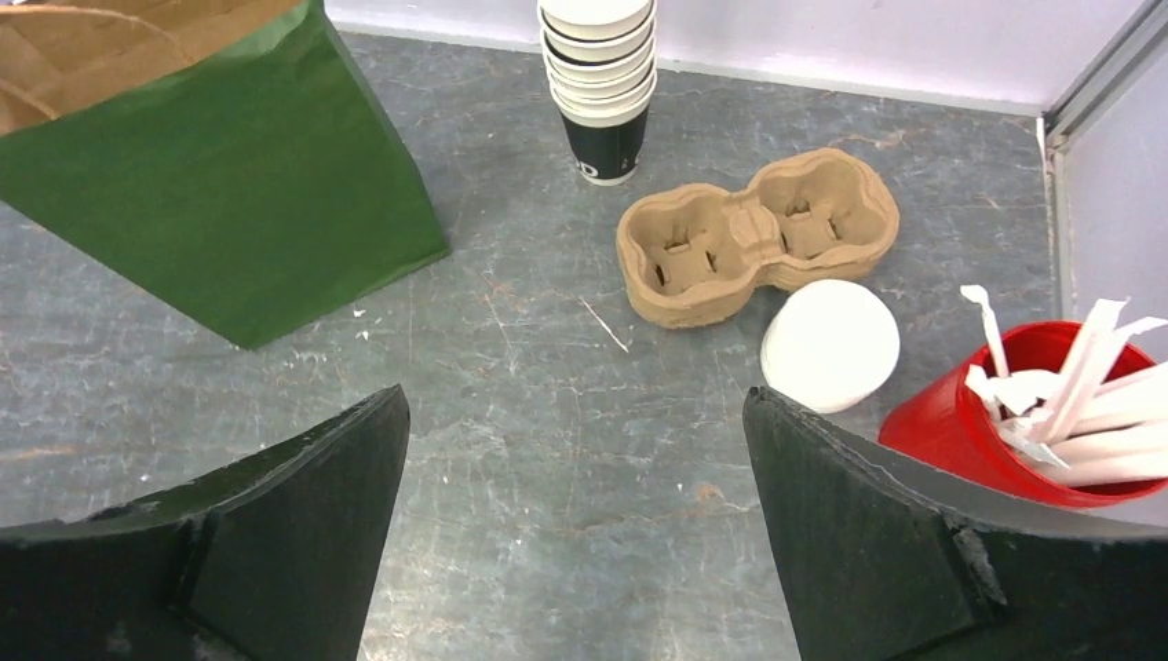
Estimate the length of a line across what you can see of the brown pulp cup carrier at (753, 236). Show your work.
Physical size ≈ 22.0 cm
Edges: (624, 276), (891, 195)
Apparent size = √((891 - 624)² + (276 - 195)²) = 279 px
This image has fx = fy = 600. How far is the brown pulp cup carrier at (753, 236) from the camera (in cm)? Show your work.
Distance from the camera = focal length · physical size / apparent size = 600 · 22.0 / 279 = 47.3 cm
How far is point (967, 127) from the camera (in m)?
0.587
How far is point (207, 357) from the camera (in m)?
0.555
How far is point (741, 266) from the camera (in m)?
0.470
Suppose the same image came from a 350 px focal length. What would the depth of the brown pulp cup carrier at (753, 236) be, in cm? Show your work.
Distance from the camera = focal length · physical size / apparent size = 350 · 22.0 / 279 = 27.6 cm
